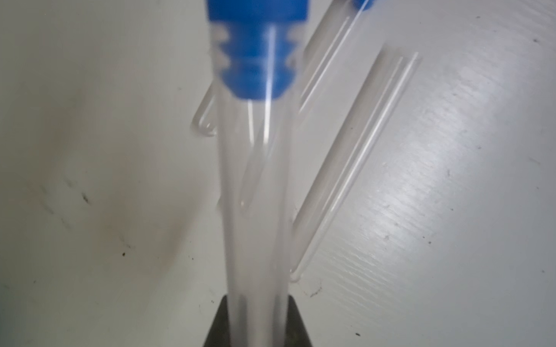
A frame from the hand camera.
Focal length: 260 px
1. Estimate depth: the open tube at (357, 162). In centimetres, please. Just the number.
16.7
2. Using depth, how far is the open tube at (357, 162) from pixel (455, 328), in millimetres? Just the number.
130
